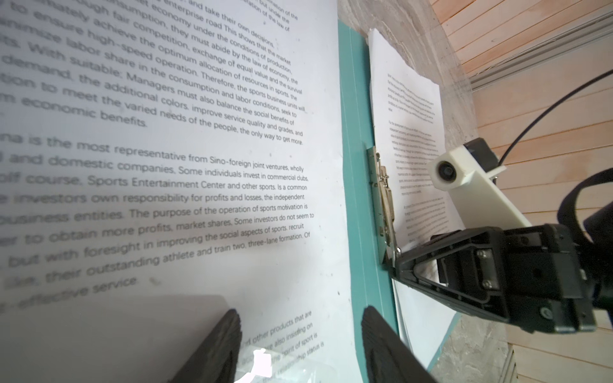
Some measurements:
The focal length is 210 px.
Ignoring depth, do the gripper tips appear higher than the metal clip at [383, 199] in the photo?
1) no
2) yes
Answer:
1
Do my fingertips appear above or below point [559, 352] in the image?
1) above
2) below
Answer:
1
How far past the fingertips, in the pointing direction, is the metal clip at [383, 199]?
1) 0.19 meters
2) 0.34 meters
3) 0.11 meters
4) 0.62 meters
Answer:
3
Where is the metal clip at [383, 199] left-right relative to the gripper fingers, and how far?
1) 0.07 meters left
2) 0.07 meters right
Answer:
2
